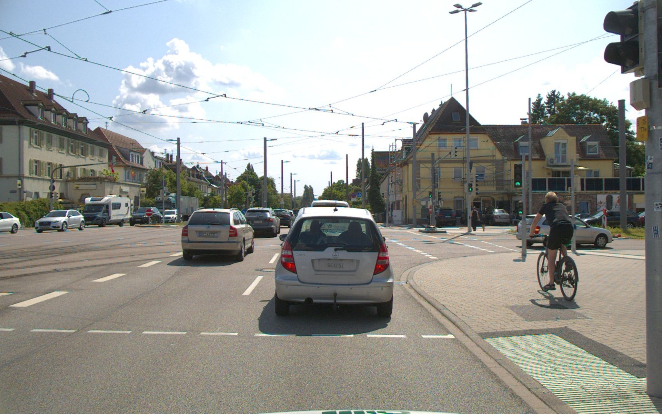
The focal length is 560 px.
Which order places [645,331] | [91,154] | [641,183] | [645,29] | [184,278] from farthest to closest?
[91,154], [641,183], [184,278], [645,331], [645,29]

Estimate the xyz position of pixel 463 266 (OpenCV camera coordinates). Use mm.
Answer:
(3587, 1680, 15643)

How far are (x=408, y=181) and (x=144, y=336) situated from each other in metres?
51.6

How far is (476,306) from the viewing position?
9.02 meters

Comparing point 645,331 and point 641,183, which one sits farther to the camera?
point 641,183

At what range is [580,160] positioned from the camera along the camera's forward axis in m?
57.5

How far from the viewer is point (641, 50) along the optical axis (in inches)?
187

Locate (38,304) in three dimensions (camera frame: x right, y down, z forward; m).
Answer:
(-4.63, 1.49, 8.64)

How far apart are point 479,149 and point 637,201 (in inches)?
603

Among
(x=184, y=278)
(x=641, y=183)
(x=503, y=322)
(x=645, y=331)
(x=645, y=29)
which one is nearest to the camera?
(x=645, y=29)

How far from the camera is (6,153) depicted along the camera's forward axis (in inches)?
2212

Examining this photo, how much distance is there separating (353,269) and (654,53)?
4.33 m

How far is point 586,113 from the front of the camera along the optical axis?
7545 centimetres

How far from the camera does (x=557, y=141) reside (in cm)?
5702

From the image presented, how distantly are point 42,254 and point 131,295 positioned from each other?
10.5 m

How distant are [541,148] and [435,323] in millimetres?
54196

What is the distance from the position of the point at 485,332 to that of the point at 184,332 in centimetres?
385

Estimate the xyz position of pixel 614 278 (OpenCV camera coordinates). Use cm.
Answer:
(602, 154, 1206)

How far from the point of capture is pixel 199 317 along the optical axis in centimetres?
796

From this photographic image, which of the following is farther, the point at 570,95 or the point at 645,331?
the point at 570,95

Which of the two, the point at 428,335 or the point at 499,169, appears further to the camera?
the point at 499,169

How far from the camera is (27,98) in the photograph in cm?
6476

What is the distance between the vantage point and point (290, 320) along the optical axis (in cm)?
781
